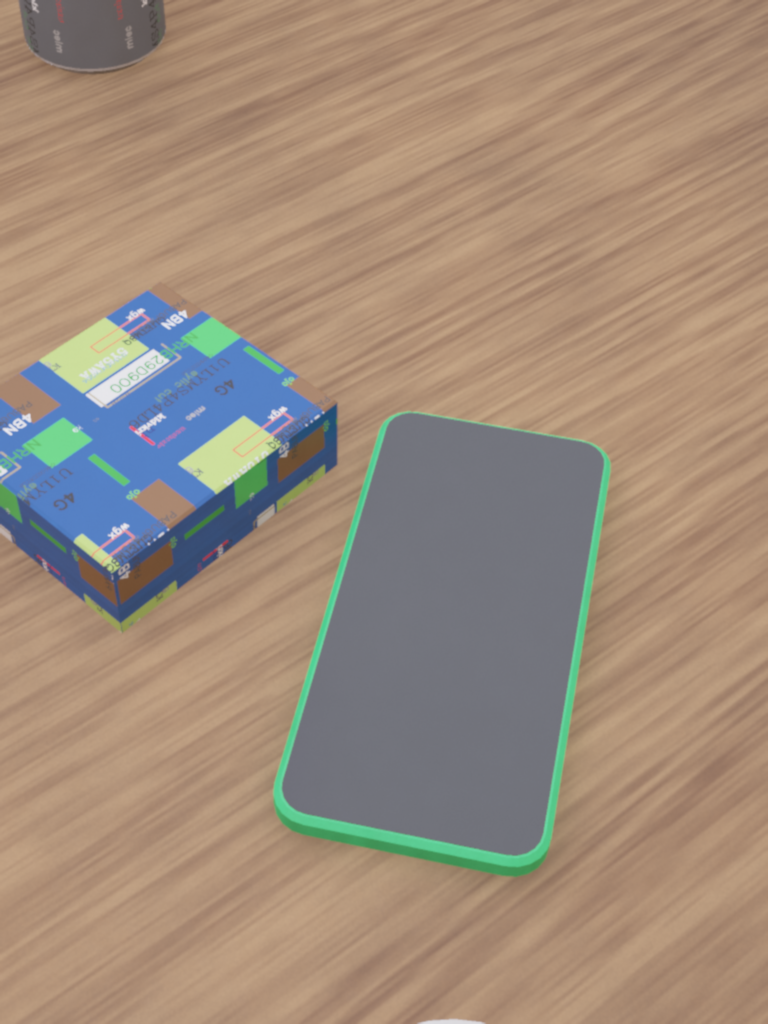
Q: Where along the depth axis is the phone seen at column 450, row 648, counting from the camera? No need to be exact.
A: 408 millimeters
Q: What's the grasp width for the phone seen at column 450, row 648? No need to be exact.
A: 68 millimeters
